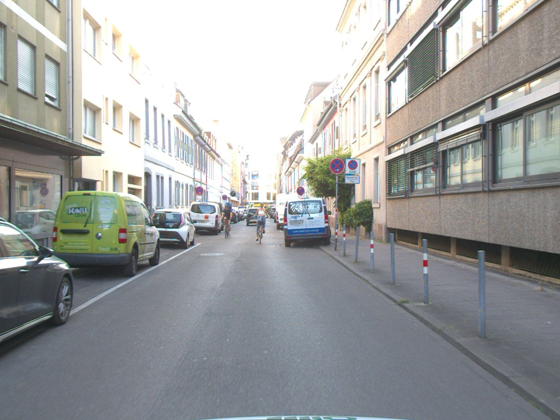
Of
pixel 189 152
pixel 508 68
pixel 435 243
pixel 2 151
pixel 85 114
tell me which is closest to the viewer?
pixel 508 68

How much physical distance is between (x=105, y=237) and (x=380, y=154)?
14.7m

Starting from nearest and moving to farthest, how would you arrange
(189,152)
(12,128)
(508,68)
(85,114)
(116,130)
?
1. (508,68)
2. (12,128)
3. (85,114)
4. (116,130)
5. (189,152)

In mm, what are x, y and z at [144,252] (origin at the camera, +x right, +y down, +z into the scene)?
(-3307, 987, 13839)

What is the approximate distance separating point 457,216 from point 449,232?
0.84 meters

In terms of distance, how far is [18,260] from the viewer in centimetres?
609

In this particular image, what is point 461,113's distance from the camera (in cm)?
1424

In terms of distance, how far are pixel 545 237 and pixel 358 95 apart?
2066 cm

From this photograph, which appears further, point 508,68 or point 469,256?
point 469,256

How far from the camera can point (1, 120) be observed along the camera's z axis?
11.9 meters

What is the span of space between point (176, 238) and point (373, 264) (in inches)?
410

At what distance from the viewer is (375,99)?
83.3 feet

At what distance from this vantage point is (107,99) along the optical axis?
23.5m

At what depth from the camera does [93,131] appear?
21574mm

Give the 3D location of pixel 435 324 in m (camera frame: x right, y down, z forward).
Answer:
(2.03, 1.43, 7.39)

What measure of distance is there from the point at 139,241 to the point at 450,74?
8.95 m

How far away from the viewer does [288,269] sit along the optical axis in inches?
554

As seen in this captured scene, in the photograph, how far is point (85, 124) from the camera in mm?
20179

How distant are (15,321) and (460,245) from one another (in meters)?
12.1

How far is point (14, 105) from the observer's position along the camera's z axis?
15.0 m

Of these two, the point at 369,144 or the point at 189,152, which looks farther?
the point at 189,152

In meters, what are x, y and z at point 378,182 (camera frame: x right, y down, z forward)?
(4.43, -1.19, 25.40)
